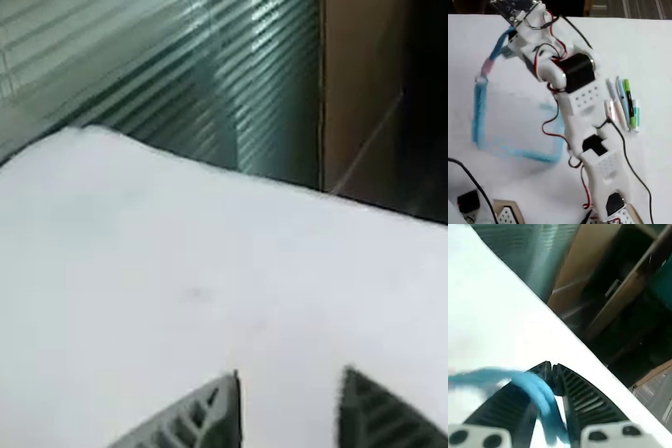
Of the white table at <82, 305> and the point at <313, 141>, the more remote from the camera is the point at <313, 141>.
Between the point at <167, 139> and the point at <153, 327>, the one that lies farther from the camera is the point at <167, 139>.
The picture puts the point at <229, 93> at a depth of 0.928 meters.
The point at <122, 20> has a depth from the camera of 0.737 meters.
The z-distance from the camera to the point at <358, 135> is 1.325 meters.
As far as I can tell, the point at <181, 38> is 0.821 meters from the camera.
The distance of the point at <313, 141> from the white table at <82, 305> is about 0.734 meters.
